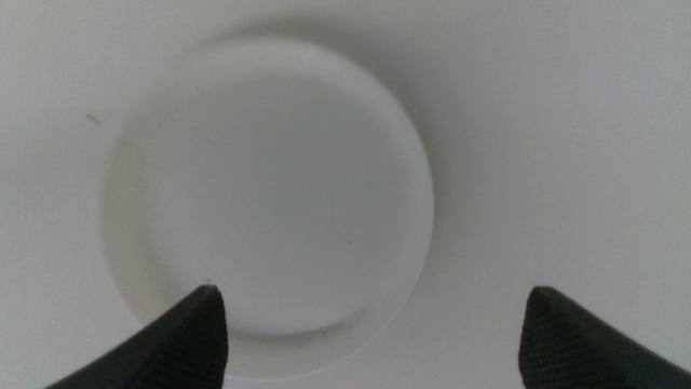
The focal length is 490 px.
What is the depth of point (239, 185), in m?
0.28
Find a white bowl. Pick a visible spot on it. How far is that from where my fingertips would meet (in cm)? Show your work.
Where the fingertips would meet: pixel (372, 324), depth ~ 11.9 cm
White bowl: pixel (270, 195), depth ~ 27.8 cm
Forward = object depth - fingertip depth = 27.8 - 11.9 = 15.9 cm
Right of the fingertips ~ -4.9 cm
Down from the fingertips ~ -3.1 cm
Distance = sqrt(forward**2 + right**2 + down**2) = sqrt(15.9**2 + (-4.9)**2 + (-3.1)**2) = 16.9 cm
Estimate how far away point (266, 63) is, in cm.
28.1
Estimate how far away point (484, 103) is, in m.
0.27
